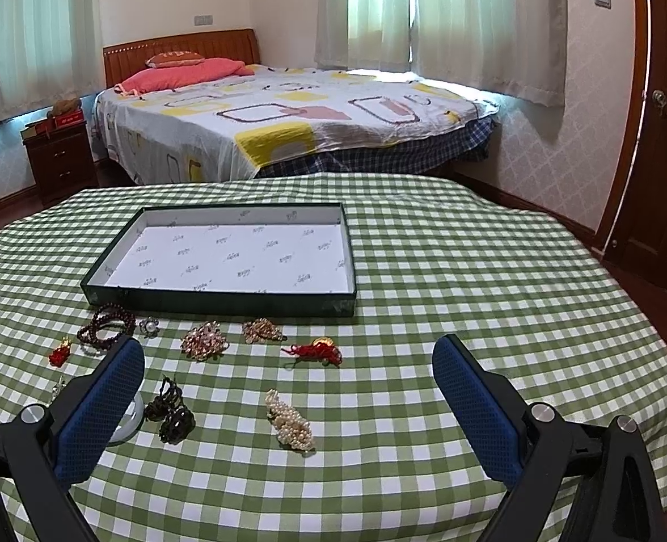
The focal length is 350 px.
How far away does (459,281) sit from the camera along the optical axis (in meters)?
0.437

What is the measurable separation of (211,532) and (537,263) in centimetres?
52.8

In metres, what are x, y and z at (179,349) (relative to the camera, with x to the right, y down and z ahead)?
(-0.156, 0.084, 0.329)

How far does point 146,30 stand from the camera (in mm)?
1926

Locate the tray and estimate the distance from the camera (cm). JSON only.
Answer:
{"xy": [232, 255], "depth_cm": 46.5}

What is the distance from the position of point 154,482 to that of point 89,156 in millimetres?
2326

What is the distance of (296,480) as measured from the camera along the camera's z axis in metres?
0.232

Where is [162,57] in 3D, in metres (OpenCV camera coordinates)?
(-1.165, -1.494, 1.900)

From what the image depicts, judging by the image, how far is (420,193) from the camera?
0.695 m

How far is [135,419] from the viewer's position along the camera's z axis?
0.819 feet

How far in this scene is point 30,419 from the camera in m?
0.053

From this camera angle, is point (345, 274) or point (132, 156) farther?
point (132, 156)

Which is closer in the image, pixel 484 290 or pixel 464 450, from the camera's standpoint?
pixel 464 450

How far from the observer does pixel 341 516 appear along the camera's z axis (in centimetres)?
20.8

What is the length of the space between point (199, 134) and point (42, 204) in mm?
1829

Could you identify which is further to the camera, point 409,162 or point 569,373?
point 409,162

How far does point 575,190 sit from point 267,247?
166.8 centimetres

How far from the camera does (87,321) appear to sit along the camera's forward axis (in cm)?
34.4
